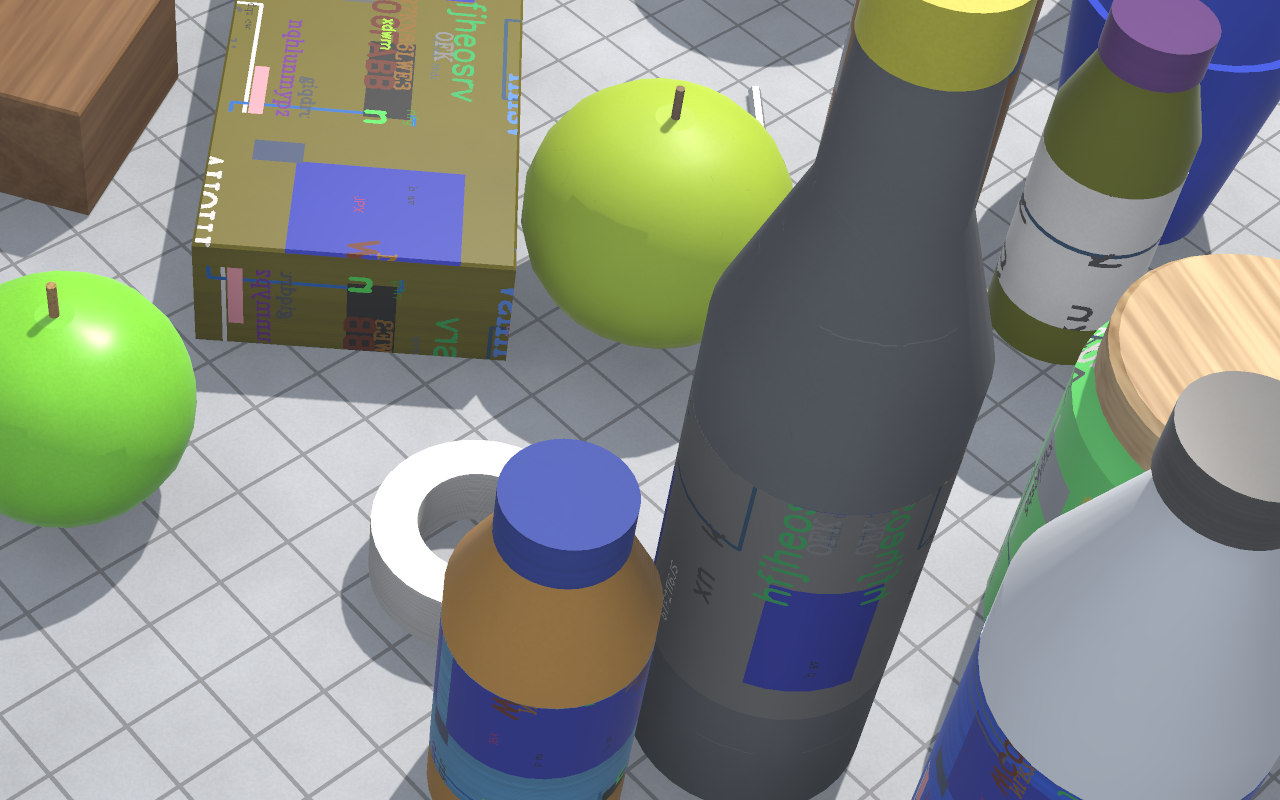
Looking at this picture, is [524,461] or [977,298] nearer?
[977,298]

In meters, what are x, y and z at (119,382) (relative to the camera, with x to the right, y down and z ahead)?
(-0.126, -0.004, 0.507)

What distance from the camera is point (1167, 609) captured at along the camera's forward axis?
14.52 inches

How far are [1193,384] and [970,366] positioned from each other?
59mm

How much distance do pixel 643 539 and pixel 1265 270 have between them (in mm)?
176

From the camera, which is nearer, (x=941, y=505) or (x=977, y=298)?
(x=977, y=298)

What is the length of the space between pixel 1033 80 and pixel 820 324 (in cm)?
35.1

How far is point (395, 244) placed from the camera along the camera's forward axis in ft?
1.884

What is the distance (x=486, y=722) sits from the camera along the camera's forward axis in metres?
0.458

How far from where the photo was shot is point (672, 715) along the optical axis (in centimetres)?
49.8

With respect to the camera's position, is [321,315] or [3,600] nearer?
[3,600]

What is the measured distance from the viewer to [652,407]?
597mm

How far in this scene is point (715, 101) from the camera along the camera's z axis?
1.912 feet

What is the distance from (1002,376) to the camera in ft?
2.046

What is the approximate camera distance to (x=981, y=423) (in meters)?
0.609

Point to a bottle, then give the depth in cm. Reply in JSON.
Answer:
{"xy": [545, 634], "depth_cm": 43.6}

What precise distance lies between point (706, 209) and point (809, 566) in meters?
0.151

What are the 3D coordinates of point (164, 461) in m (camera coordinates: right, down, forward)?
(-0.119, 0.015, 0.524)
